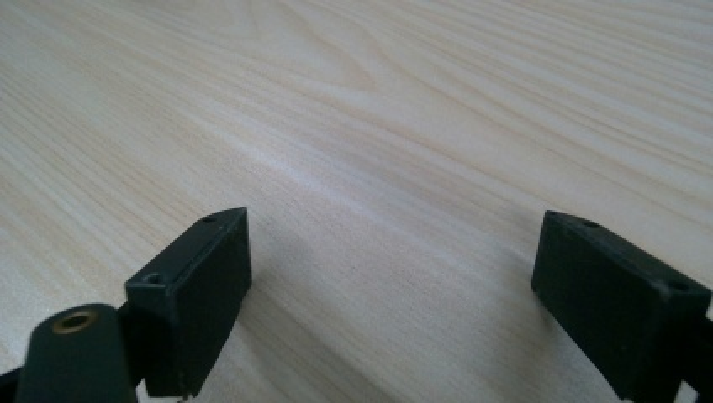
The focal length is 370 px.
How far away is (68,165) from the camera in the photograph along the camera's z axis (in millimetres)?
123

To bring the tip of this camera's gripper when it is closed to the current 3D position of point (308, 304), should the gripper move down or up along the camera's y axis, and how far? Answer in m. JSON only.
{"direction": "down", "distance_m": 0.022}

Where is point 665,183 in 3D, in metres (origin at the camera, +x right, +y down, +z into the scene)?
(0.102, -0.006, 0.120)

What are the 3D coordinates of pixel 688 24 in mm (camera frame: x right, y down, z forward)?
(145, -77, 159)

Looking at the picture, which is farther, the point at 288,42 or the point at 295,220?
the point at 288,42

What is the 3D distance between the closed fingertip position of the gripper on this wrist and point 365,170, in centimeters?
2.0

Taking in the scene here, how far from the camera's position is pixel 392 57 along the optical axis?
14.9cm

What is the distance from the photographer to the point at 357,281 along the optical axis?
104mm

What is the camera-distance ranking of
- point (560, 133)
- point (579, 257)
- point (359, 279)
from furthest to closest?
1. point (560, 133)
2. point (359, 279)
3. point (579, 257)

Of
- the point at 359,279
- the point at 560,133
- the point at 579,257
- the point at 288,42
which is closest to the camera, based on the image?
the point at 579,257

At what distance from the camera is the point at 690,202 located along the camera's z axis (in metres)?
0.117

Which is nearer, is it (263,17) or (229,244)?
(229,244)

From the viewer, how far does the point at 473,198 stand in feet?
0.384

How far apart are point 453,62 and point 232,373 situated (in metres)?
0.134

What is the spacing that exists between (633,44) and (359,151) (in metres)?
0.129

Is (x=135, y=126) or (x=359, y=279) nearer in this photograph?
(x=359, y=279)

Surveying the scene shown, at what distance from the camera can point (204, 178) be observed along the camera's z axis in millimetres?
121

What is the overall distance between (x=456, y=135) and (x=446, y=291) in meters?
0.057

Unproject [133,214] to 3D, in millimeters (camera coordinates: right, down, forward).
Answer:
(-70, 4, 114)

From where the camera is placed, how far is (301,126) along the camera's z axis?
0.131 metres

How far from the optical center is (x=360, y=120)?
0.133 meters

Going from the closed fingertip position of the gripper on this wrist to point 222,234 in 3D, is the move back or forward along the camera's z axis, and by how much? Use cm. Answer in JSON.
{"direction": "back", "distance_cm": 3.9}

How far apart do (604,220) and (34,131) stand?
0.642ft

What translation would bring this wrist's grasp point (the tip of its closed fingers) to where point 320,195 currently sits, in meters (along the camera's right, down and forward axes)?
(-0.020, -0.008, 0.005)

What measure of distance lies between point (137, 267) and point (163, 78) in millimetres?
79

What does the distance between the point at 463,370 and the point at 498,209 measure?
5.0 centimetres

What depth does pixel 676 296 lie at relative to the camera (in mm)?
54
